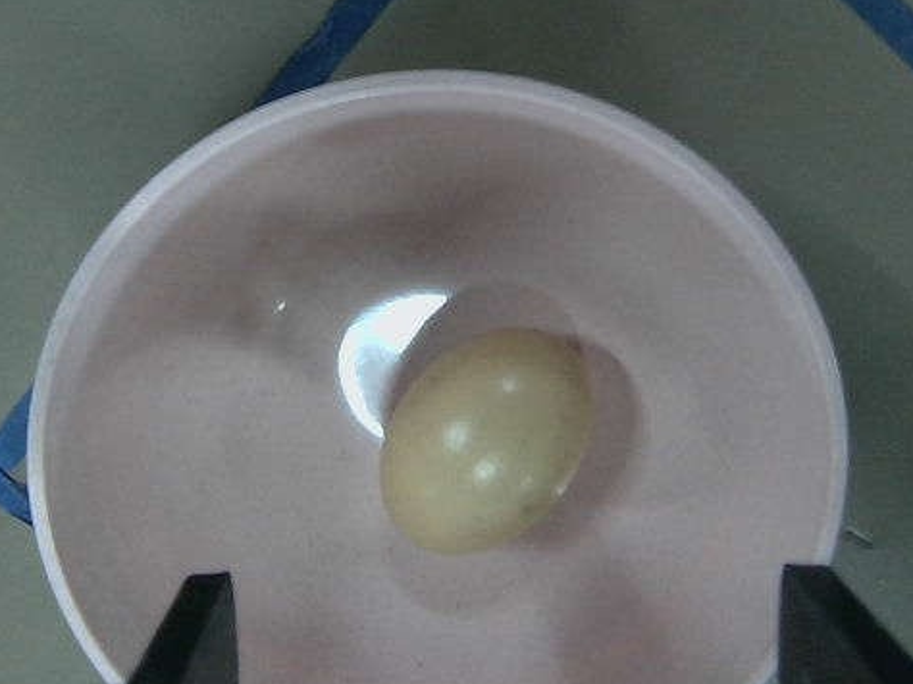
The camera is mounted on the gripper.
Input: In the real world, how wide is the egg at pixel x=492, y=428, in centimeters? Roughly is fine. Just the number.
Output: 5
